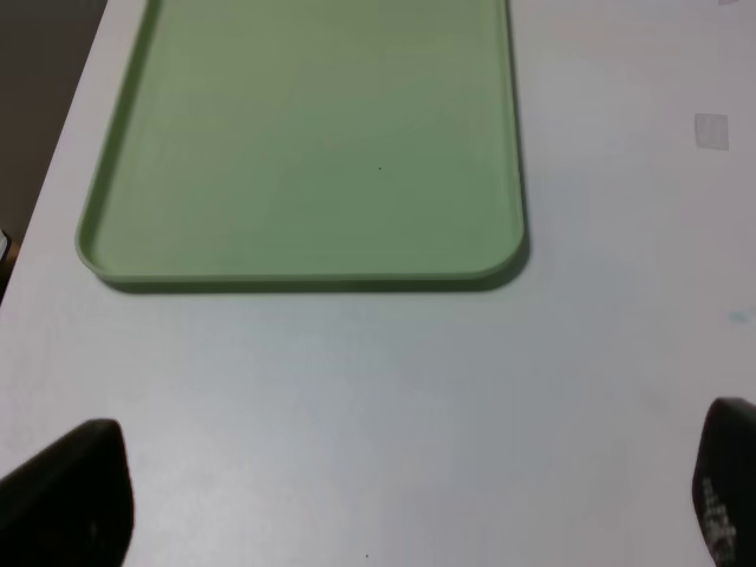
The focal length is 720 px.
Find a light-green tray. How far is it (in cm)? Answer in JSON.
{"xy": [315, 142], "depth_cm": 47.7}
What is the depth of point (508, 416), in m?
0.371
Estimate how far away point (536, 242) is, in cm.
42.6
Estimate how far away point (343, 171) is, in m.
0.462
